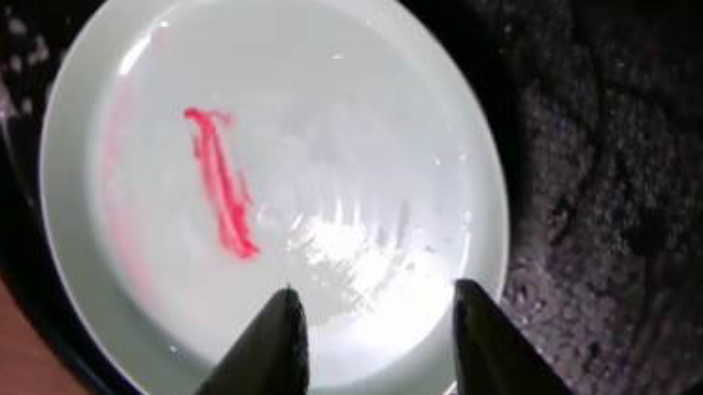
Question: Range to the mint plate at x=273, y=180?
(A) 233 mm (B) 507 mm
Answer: A

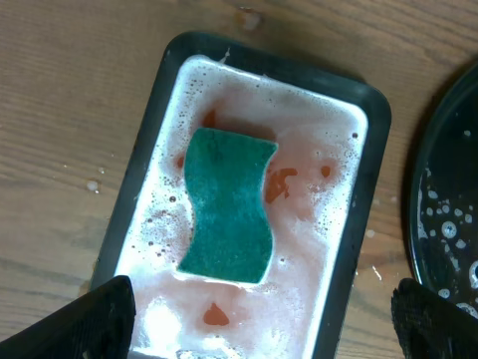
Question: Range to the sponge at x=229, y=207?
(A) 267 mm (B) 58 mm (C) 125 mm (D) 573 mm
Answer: A

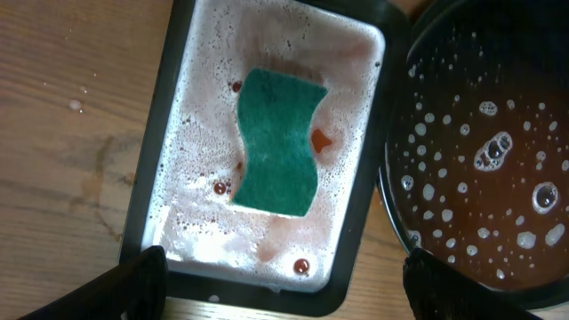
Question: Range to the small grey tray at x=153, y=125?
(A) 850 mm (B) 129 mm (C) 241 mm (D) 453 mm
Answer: C

